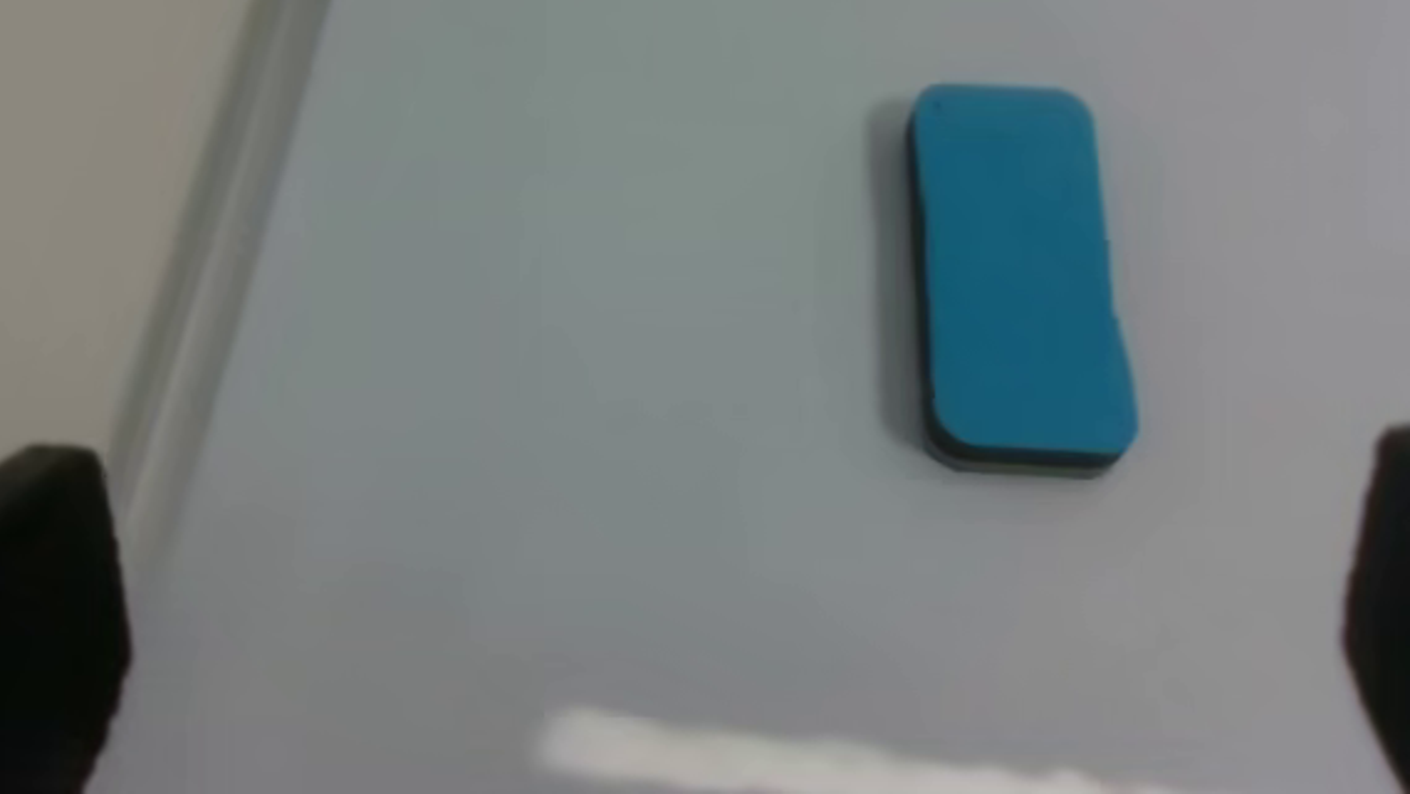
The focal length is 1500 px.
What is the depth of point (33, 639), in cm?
11.0
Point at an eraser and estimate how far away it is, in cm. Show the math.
Pixel: (1020, 278)
Endpoints: (1010, 88), (1033, 470)
Span in the image = sqrt((1033 - 1010)**2 + (470 - 88)**2) = 383 px
Real span ~ 10.3 cm
Distance = focal length * real span / span in the image = 1500 * 10.3 / 383 = 40.3 cm
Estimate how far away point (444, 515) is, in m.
0.367
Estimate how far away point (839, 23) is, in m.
0.437
